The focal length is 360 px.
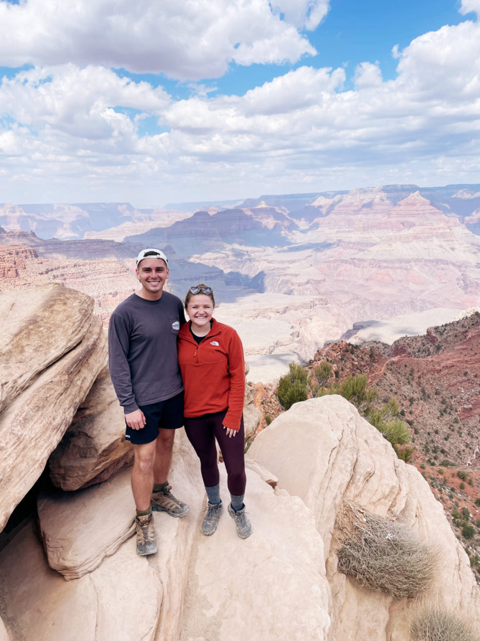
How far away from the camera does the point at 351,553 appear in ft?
19.5

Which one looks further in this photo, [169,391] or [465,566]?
[465,566]

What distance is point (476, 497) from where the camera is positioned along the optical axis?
53.8 ft

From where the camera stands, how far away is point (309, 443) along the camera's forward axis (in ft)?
25.1

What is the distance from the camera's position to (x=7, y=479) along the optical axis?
3305mm

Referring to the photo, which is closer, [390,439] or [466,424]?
[390,439]

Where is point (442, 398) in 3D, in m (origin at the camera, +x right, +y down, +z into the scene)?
(16.57, 6.38, 29.56)

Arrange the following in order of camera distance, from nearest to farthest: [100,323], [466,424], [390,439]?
[100,323]
[390,439]
[466,424]

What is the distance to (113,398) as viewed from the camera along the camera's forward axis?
17.5 feet

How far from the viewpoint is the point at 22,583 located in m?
3.92

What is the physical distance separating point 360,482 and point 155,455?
15.4 ft

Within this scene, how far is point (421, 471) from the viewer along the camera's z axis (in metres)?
17.2

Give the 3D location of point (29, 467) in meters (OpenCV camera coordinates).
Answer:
(-2.06, 1.43, 3.52)

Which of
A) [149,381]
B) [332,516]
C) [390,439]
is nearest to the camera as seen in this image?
[149,381]

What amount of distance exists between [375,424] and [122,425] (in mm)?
11356

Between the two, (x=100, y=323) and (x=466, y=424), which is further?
(x=466, y=424)

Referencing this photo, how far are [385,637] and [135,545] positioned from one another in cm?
425

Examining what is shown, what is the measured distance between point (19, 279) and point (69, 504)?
7407 cm

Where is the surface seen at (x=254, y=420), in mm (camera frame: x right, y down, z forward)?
(459, 3117, 11281)

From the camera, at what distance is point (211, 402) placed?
4.02 metres

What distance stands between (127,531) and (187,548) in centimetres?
76

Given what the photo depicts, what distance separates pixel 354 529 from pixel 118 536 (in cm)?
422

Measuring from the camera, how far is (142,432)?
3900mm
